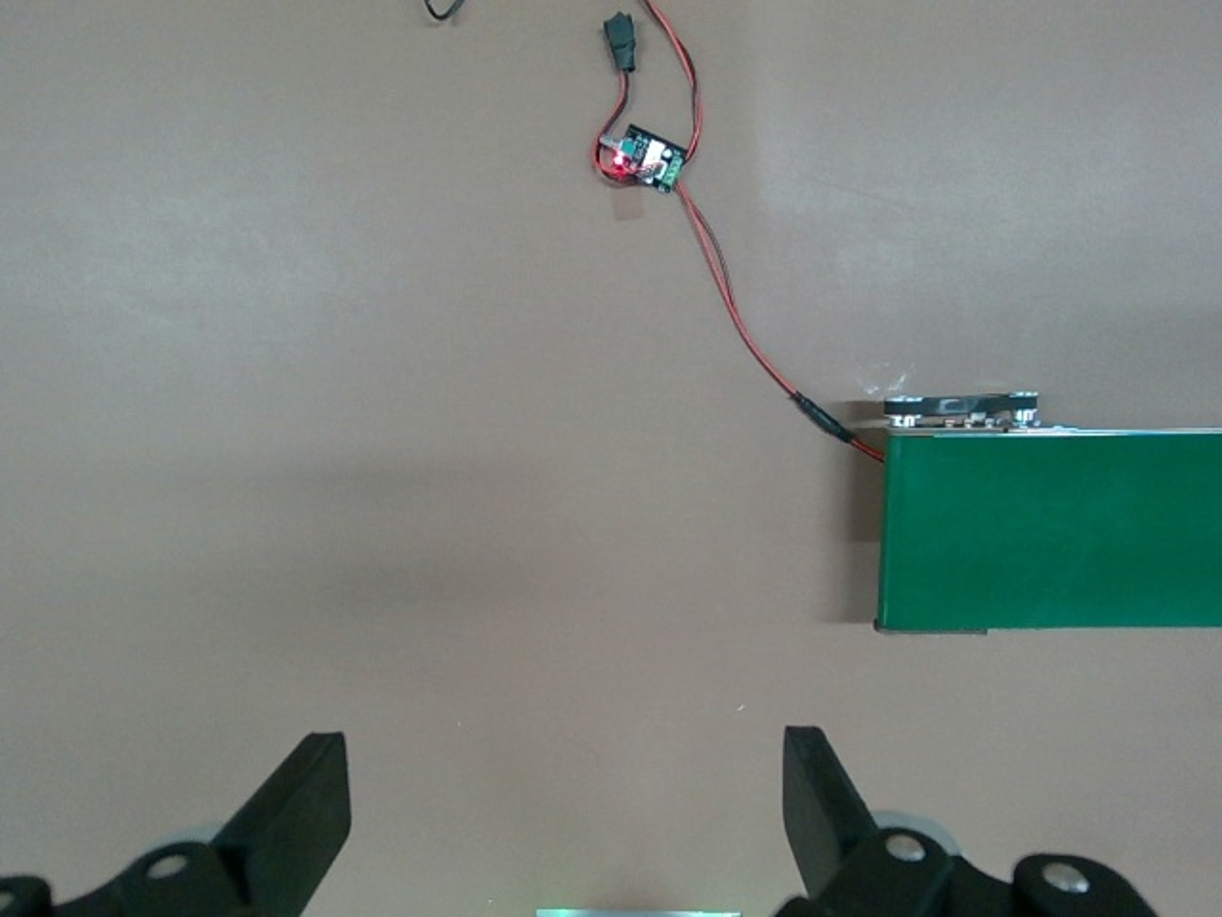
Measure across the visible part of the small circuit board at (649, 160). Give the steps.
Physical size: about 6.4 cm
Endpoints: (601, 139), (678, 173)
Size in the image = sqrt((678 - 601)^2 + (173 - 139)^2) = 84 px
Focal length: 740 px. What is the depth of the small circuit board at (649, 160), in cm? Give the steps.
Depth = focal length * physical size / size in the image = 740 * 6.4 / 84 = 56.4 cm
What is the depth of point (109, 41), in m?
0.563
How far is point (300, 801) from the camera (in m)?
0.127
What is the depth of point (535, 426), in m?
0.610
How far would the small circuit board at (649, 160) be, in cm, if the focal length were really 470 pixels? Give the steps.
Depth = focal length * physical size / size in the image = 470 * 6.4 / 84 = 35.8 cm
